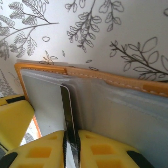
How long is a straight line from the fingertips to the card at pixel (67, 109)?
Approx. 0.8 in
